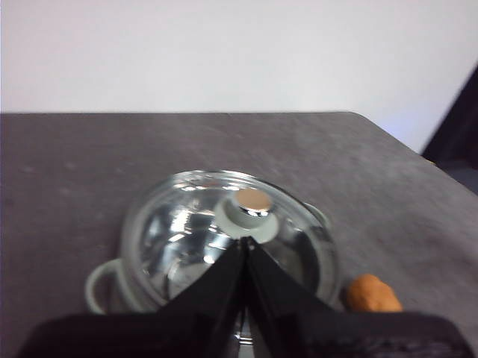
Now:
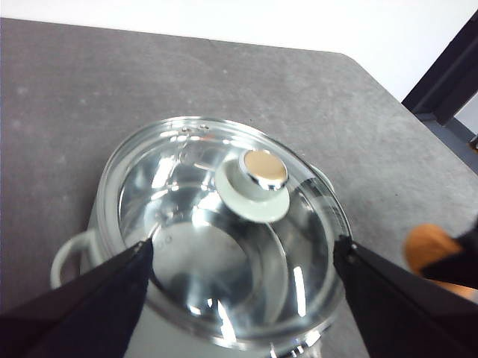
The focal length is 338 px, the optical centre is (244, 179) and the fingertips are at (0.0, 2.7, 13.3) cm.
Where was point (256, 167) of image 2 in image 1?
[246, 201]
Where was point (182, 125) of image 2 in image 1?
[191, 179]
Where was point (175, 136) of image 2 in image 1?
[185, 188]
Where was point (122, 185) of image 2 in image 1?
[144, 229]
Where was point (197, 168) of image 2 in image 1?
[206, 215]
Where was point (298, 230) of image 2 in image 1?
[290, 249]
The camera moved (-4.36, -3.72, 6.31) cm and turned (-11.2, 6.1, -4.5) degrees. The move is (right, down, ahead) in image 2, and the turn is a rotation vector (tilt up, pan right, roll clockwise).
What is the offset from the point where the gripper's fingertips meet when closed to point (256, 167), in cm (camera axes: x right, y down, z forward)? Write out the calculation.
Same point in image 1: (246, 201)
Lens distortion: small
Without the rotation = (246, 201) rotated by (11.2, -6.1, 4.5) degrees = (211, 133)
Shift in x = 211 - 256 = -45 px
Pixels from centre = 211 - 244 = -33 px
Depth = (focal length · move right - pixels from centre · move ahead) / shift = (338 · (-4.36) - (-33) · 6.31) / (-45) = (-1473.68 - (-208.23)) / (-45) = -1265.45 / (-45) = 28.1 cm
Right of the camera = (x - centre x) · depth / focal length = (256 - 244) · 28.1 / 338 = 1.0 cm
Down from the camera = (y - centre y) · depth / focal length = (167 - 179) · 28.1 / 338 = -1.0 cm
Offset = (right, down, depth) - fingertips = (1.0, -1.0, 28.1) - (0.0, 2.7, 13.3) = (1.0, -3.7, 14.8) cm
Would closing now pinch that exact spot? no
